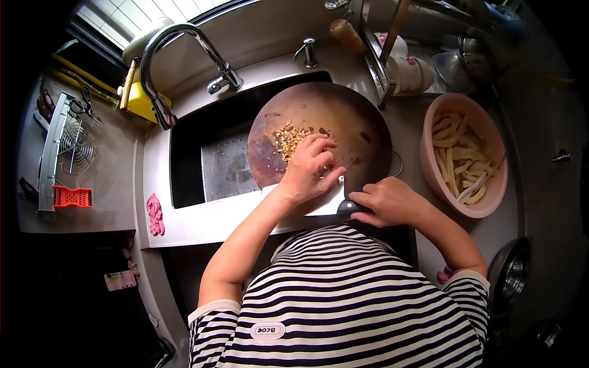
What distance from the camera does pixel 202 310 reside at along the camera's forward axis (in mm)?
202

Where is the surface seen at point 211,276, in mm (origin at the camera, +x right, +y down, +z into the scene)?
(-156, 141, 265)

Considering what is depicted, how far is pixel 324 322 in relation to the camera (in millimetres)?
170

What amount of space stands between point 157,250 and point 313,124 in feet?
2.531

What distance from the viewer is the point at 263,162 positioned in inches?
18.48

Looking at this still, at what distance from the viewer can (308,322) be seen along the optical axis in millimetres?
170

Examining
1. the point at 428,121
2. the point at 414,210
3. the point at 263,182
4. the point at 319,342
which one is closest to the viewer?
the point at 319,342

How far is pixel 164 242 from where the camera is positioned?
527 mm

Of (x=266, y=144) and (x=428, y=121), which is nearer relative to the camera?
(x=428, y=121)

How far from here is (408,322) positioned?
15.4cm

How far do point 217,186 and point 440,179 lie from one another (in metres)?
0.787

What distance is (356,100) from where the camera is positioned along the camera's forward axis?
0.454 m

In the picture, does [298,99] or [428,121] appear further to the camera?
[298,99]

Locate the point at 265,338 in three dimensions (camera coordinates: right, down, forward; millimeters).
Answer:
(-42, 156, 153)

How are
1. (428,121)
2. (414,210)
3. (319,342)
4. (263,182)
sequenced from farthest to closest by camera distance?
(263,182), (428,121), (414,210), (319,342)

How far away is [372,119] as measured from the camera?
1.473 feet

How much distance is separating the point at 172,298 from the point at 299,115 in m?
0.873

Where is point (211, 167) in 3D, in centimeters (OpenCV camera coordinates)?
(-41.7, -11.0, 76.5)

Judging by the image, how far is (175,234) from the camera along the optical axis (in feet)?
1.705

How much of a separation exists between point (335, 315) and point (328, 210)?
20.3 centimetres

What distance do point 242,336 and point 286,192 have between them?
230 mm

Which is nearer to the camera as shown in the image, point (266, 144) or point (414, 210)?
point (414, 210)

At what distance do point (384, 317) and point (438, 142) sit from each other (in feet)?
1.416
